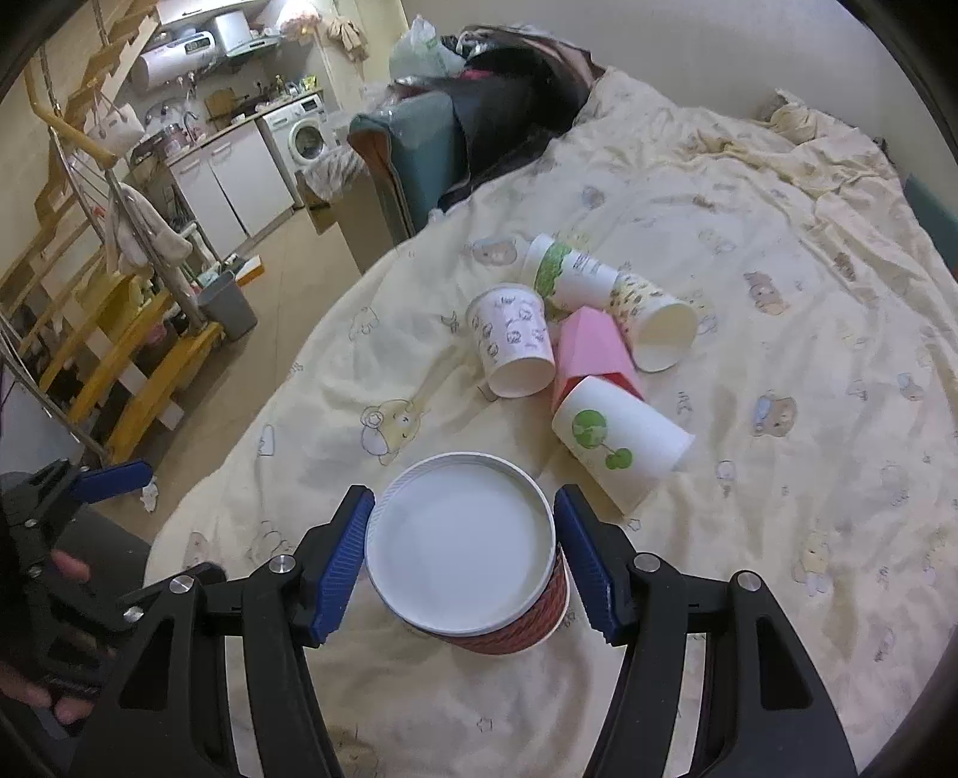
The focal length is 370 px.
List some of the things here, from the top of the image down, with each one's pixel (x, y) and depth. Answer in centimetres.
1. white washing machine: [291, 133]; 189.1 cm
2. white kitchen cabinet: [244, 169]; 175.0 cm
3. white plastic bag: [330, 176]; 67.6 cm
4. white kitchen cabinet: [196, 181]; 149.3 cm
5. white paper cup: [568, 279]; 30.8 cm
6. gray trash bin: [223, 301]; 121.5 cm
7. white paper cup: [507, 324]; 27.5 cm
8. white paper cup: [658, 328]; 26.6 cm
9. pink paper cup: [591, 343]; 26.1 cm
10. white paper cup: [626, 445]; 20.2 cm
11. white paper cup: [460, 546]; 10.2 cm

